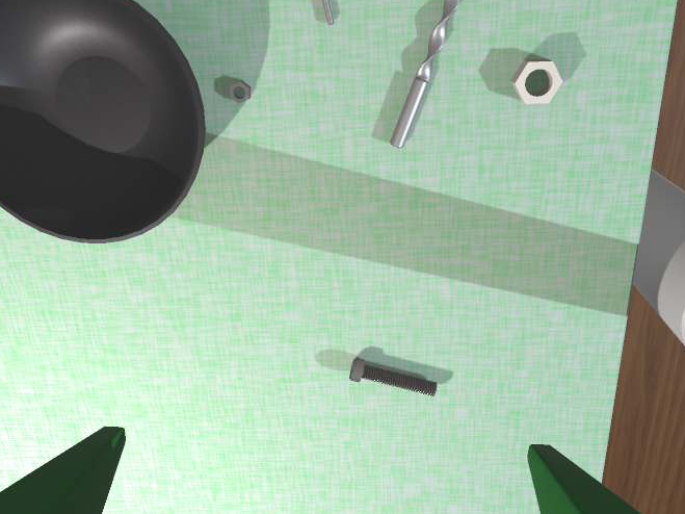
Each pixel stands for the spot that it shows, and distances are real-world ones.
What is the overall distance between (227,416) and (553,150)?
1.107 ft

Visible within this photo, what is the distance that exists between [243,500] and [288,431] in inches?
3.69

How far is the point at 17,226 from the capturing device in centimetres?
46.5

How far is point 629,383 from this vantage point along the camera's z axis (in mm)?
1244

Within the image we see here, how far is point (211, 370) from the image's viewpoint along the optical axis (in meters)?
0.508

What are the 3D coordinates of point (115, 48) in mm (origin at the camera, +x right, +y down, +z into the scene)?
(-149, -137, 403)

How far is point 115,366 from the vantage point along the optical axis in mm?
512

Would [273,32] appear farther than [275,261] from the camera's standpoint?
No

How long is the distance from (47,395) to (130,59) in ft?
0.993

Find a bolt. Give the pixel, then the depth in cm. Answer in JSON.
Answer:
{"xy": [391, 378], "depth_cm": 48.5}

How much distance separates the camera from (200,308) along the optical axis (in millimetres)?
485

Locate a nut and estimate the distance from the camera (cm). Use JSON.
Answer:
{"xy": [235, 96], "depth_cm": 41.1}

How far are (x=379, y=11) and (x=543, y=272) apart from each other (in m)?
0.217

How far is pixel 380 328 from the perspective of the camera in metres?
0.482

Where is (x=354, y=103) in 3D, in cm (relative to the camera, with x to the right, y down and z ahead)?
(0.8, -10.3, 41.4)

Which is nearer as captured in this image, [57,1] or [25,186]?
[57,1]

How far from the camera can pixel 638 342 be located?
120.6cm

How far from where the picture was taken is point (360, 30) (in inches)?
15.55

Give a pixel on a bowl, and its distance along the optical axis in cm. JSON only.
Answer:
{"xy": [76, 108], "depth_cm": 42.2}
